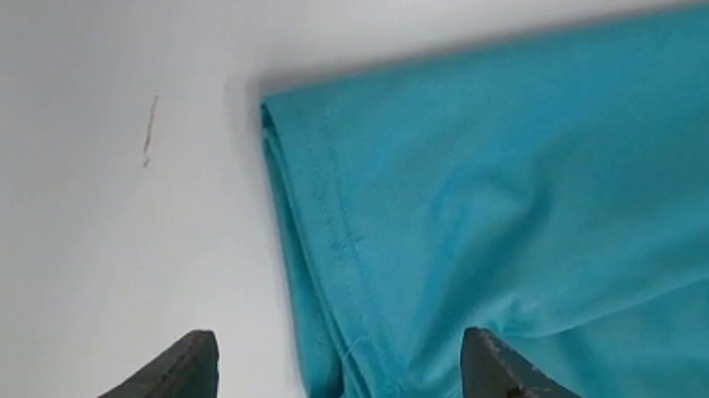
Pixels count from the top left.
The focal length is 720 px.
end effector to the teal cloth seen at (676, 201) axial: 12.7cm
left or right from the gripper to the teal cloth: right
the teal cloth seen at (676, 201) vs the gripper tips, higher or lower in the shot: higher
